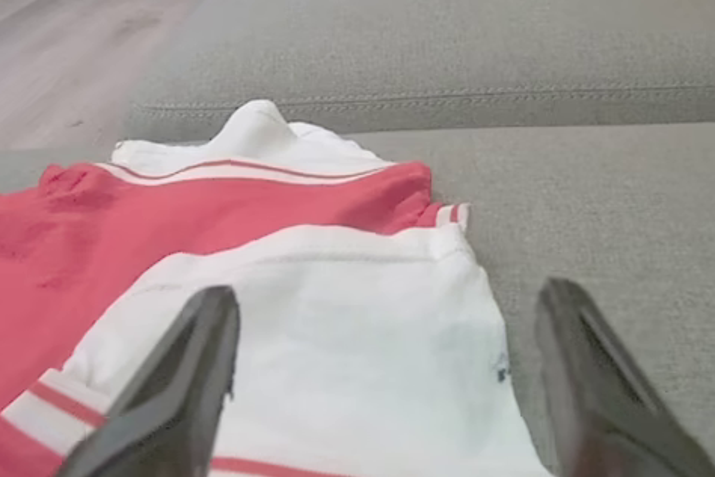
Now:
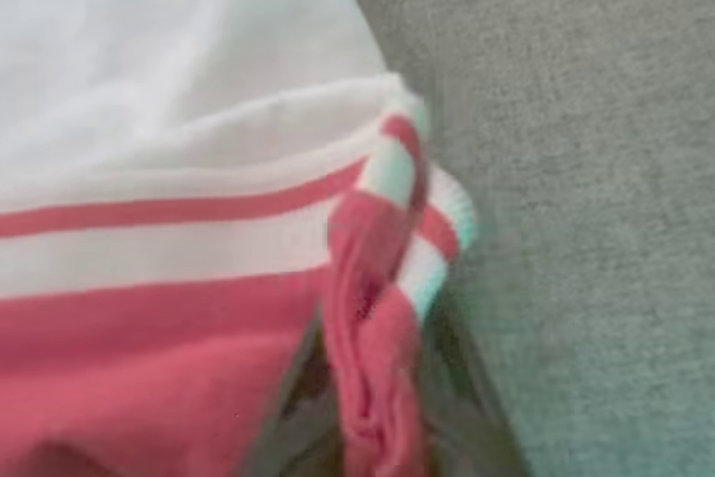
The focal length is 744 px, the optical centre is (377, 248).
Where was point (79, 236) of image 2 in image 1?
out of view
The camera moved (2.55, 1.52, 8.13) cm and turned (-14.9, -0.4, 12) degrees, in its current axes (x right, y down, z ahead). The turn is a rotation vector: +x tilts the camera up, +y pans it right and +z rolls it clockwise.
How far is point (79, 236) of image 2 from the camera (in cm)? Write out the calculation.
Match in image 1: out of view, so can't triangulate
Depth ≈ 10.7 cm
